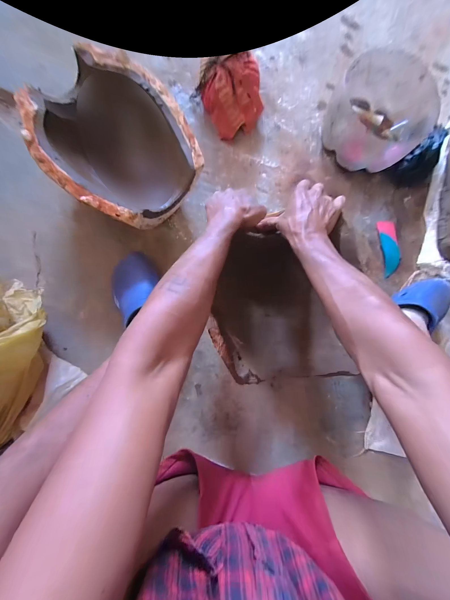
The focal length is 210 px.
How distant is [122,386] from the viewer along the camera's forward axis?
17.9 centimetres

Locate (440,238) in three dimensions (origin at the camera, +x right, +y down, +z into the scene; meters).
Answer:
(0.594, -0.169, 0.586)

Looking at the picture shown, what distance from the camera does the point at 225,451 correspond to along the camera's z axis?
49.3 cm

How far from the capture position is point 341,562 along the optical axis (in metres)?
0.292

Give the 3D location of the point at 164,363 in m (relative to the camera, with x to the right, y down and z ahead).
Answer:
(-0.061, 0.065, 0.215)

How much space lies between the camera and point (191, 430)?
499mm

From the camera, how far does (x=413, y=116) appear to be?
1.822 feet

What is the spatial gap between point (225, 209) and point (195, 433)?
49.0cm

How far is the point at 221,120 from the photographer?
0.546 meters

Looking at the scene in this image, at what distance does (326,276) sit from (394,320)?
100 millimetres

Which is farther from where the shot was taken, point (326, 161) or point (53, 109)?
point (326, 161)

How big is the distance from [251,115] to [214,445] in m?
0.825

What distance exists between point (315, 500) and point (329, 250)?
1.379ft

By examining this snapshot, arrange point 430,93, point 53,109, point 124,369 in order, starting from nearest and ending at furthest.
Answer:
1. point 124,369
2. point 53,109
3. point 430,93

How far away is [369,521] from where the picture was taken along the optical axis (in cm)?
31.0

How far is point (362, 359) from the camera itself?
0.252 m

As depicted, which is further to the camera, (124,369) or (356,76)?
(356,76)

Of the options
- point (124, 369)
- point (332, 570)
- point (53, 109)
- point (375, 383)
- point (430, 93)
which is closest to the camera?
point (124, 369)

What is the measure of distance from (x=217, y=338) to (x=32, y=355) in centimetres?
36.8

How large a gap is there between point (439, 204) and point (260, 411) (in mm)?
763

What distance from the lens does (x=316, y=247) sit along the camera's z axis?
340 mm

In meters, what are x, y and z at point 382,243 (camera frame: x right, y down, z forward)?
(0.436, -0.156, 0.588)

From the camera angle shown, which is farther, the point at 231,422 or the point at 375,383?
the point at 231,422
